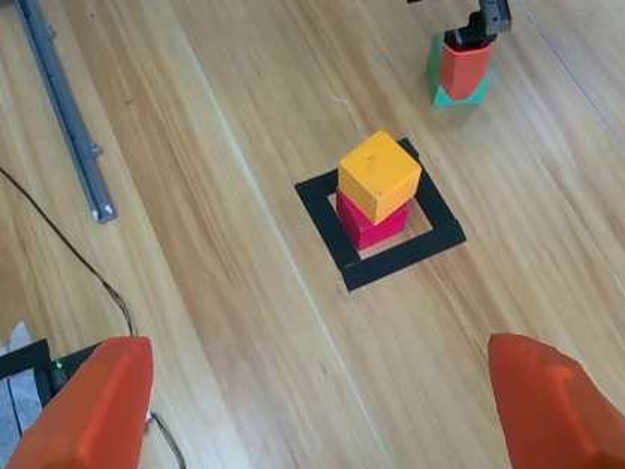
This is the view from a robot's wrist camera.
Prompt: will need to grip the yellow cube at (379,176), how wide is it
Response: 4.9 centimetres

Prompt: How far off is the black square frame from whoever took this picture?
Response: 46.0 centimetres

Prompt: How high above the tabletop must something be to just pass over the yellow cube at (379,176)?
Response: 7.9 centimetres

